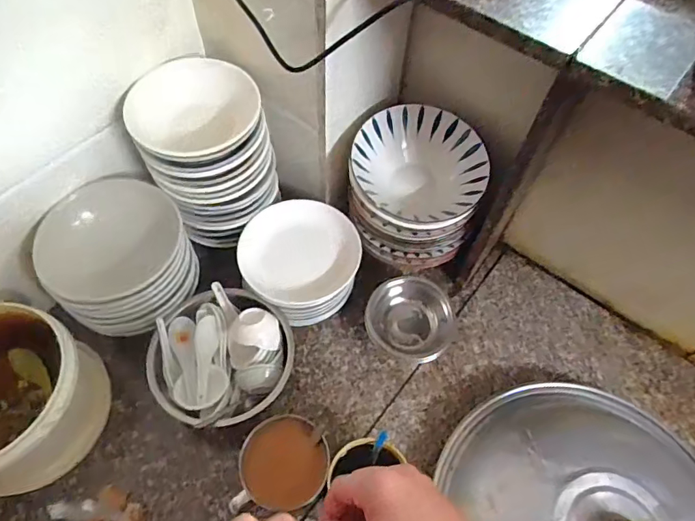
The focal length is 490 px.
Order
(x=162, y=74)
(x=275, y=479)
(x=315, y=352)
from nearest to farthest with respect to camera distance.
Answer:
(x=275, y=479), (x=162, y=74), (x=315, y=352)

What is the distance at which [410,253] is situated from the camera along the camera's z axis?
2.408 feet

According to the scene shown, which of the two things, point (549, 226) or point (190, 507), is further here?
point (549, 226)

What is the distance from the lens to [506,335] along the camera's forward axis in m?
0.76

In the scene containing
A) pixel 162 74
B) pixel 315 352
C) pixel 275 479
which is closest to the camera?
pixel 275 479

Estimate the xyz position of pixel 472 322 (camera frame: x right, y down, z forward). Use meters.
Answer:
(0.197, 0.097, 0.769)

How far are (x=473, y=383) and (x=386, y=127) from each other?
0.40 m

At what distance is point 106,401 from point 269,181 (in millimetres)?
391

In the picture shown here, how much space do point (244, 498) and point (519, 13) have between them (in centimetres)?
57.8

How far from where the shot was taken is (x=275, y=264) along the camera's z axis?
701mm

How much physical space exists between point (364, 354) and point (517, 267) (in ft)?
1.00

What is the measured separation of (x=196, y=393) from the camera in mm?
647

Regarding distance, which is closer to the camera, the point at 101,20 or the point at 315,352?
the point at 101,20

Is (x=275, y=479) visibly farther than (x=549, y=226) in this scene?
No

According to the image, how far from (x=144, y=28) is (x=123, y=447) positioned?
1.812 feet

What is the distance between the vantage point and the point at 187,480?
0.64 metres

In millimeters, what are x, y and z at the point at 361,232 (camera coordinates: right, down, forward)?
(21, -42, 742)

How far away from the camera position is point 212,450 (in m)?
0.66

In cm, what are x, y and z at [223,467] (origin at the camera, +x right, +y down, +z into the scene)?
(-16.5, 27.5, 64.7)

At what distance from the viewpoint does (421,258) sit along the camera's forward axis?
0.74 meters

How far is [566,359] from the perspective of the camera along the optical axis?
746 mm

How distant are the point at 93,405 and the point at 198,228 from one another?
0.29 m

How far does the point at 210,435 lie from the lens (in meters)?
0.67
